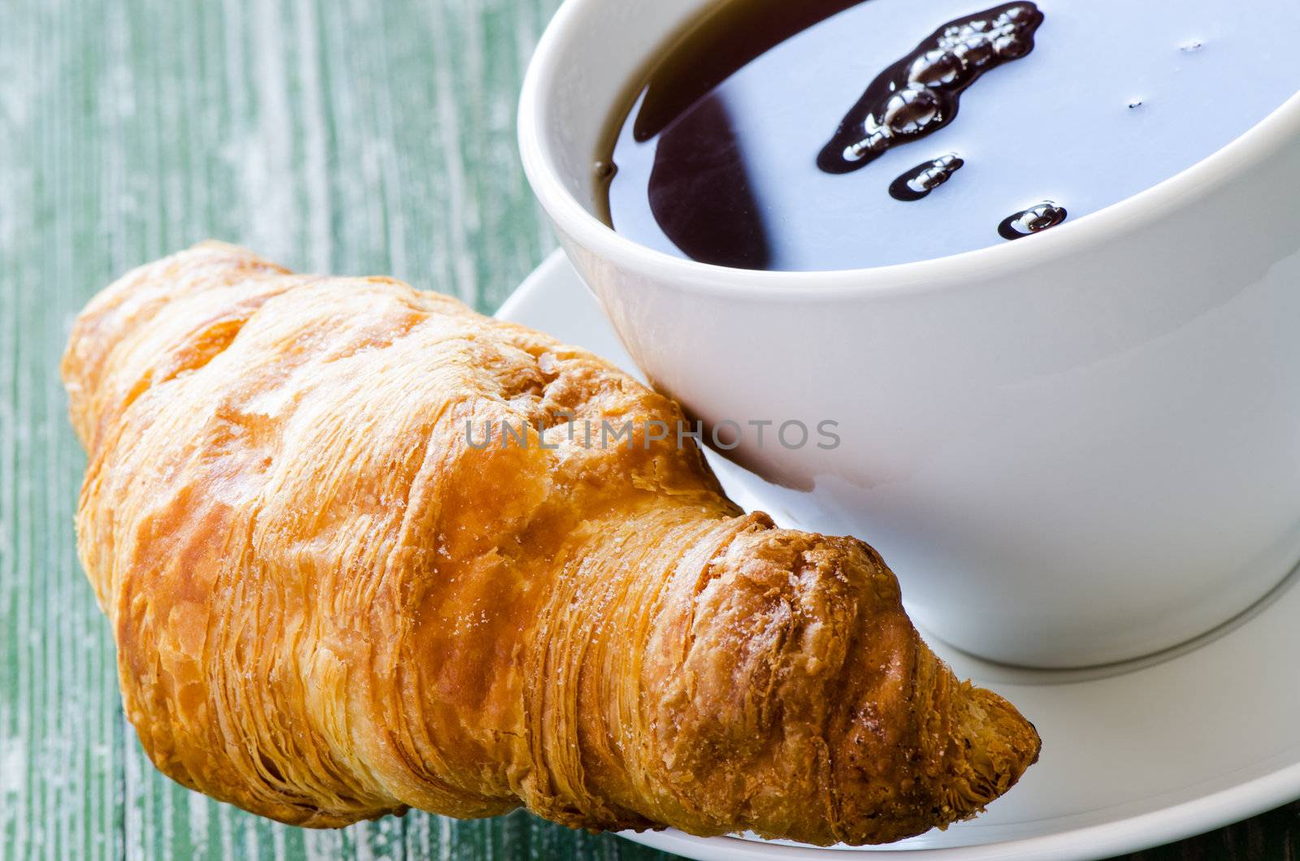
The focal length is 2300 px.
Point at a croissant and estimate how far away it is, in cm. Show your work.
Position in the image: (476, 579)
Edge pixels: (78, 423), (1014, 782)
Span in pixels = √((1014 - 78)² + (782 - 423)²) = 1002 px
Physical span ≈ 12.5 cm
Depth = focal length · physical span / span in pixels = 2300 · 12.5 / 1002 = 28.7 cm
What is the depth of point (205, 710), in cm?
29.6
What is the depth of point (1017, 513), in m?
0.283
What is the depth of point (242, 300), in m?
0.329
